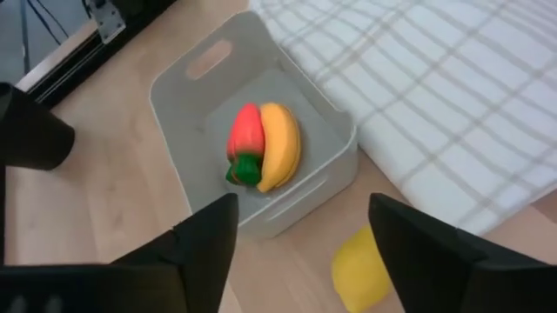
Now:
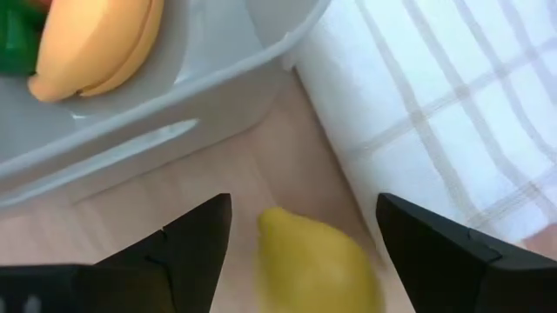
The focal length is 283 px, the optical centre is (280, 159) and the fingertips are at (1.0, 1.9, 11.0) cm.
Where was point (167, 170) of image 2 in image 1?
[314, 215]
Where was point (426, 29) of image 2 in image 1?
[422, 114]
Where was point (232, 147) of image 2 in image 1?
[342, 197]
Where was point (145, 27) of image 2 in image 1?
[297, 153]
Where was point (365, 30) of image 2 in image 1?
[389, 125]
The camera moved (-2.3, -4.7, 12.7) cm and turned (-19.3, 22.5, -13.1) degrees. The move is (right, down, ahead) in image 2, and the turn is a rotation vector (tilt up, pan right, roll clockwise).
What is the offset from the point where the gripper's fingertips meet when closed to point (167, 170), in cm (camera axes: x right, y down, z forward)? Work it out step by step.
In image 1: (314, 215)
Lens distortion: small
Without the rotation = (314, 215) rotated by (19.3, -22.5, 13.1) degrees = (198, 112)
Disparity in y = 112 - 170 = -58 px
Pixels from centre = 112 - 159 = -47 px
Depth = (focal length * move down - pixels from centre * move ahead) / disparity = (283 * (-4.7) - (-47) * 12.7) / (-58) = (-1330.1 - (-596.9)) / (-58) = -733.2 / (-58) = 12.6 cm
Right of the camera = (x - centre x) * depth / focal length = (167 - 280) * 12.6 / 283 = -5.0 cm
Down from the camera = (y - centre y) * depth / focal length = (170 - 159) * 12.6 / 283 = 0.5 cm
Offset = (right, down, depth) - fingertips = (-5.0, 0.5, 12.6) - (1.0, 1.9, 11.0) = (-6.0, -1.4, 1.6) cm
Between the fingers? no
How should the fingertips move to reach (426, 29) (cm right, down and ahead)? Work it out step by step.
In image 1: (422, 114)
Lens distortion: small
Without the rotation = (422, 114) rotated by (19.3, -22.5, 13.1) degrees = (324, 40)
Disparity in x = 324 - 426 = -102 px
Pixels from centre = 324 - 280 = 44 px
Depth = (focal length * move right - pixels from centre * move ahead) / disparity = (283 * (-2.3) - 44 * 12.7) / (-102) = (-650.9 - 558.8) / (-102) = -1209.7 / (-102) = 11.9 cm
Right of the camera = (x - centre x) * depth / focal length = (426 - 280) * 11.9 / 283 = 6.1 cm
Down from the camera = (y - centre y) * depth / focal length = (29 - 159) * 11.9 / 283 = -5.5 cm
Offset = (right, down, depth) - fingertips = (6.1, -5.5, 11.9) - (1.0, 1.9, 11.0) = (5.1, -7.4, 0.9) cm
Between the fingers? no
